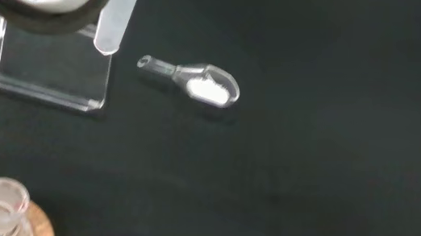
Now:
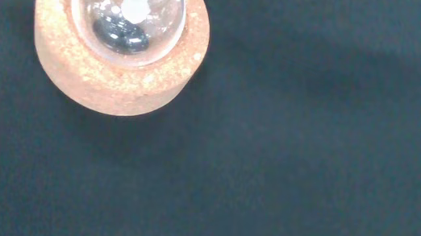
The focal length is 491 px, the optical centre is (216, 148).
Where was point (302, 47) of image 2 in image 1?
out of view
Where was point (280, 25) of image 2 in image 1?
[123, 235]
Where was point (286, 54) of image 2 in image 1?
out of view
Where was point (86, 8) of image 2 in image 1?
out of view
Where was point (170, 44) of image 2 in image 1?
out of view
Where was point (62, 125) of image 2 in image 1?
out of view
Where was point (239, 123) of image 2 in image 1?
out of view
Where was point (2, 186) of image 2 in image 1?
out of view
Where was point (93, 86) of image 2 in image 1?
out of view
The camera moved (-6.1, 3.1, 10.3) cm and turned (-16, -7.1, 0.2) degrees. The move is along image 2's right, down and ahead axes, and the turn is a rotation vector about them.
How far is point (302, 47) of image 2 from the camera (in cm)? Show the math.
In image 1: out of view, so can't triangulate
Depth ≈ 29.2 cm
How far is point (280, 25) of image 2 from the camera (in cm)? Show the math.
In image 1: (123, 235)
Lens distortion: small
With the camera's turn undone = (123, 235) rotated by (16, 7.1, -0.2) degrees = (186, 97)
Parallax in x = 186 - 280 = -94 px
Pixels from centre = 186 - 216 = -30 px
Depth = (focal length × move right - pixels from centre × move ahead) / parallax = (491 × (-6.1) - (-30) × 10.3) / (-94) = (-2995.1 - (-309)) / (-94) = -2686.1 / (-94) = 28.6 cm
